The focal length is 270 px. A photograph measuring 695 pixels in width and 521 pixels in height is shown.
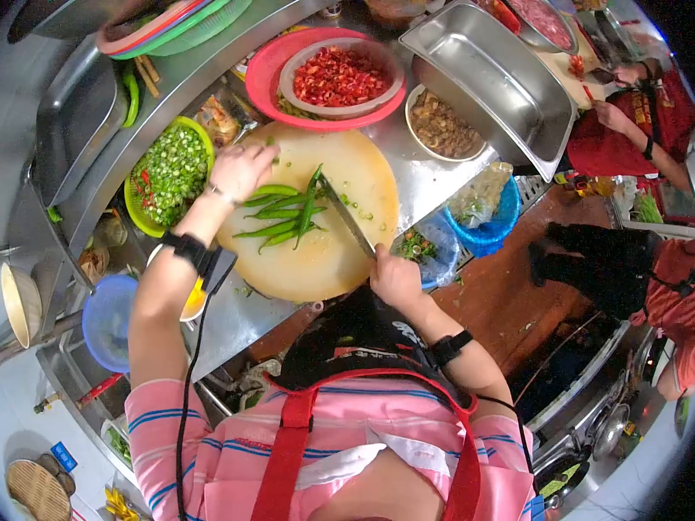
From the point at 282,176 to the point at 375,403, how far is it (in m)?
0.416

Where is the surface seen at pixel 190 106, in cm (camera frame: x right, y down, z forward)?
(-35.6, -36.7, 46.6)

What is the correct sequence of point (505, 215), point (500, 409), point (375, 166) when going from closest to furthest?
point (500, 409)
point (375, 166)
point (505, 215)

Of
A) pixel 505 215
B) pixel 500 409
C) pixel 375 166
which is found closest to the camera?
pixel 500 409

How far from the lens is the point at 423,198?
52.3 cm

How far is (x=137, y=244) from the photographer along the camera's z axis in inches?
20.31

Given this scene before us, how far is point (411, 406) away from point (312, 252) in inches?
13.59

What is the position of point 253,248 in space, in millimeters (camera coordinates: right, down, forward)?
(-186, -24, 506)

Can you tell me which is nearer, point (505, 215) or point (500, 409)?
point (500, 409)

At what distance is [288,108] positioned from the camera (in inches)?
16.77

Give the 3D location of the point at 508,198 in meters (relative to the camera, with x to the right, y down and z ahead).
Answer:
(0.689, -0.262, 0.960)

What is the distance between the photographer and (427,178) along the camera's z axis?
0.510 metres

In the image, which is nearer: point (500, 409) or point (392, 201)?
point (500, 409)

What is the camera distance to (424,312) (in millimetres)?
398

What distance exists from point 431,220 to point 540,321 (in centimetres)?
101.6

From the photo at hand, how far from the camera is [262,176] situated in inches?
14.45

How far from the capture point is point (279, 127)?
0.458 metres

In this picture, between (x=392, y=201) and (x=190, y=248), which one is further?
(x=392, y=201)

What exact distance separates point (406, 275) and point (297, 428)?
28.9 centimetres

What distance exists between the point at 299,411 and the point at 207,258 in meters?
0.235

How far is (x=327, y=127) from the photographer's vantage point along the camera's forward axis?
37.3cm

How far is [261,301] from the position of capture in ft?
1.810

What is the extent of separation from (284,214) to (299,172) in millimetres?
86
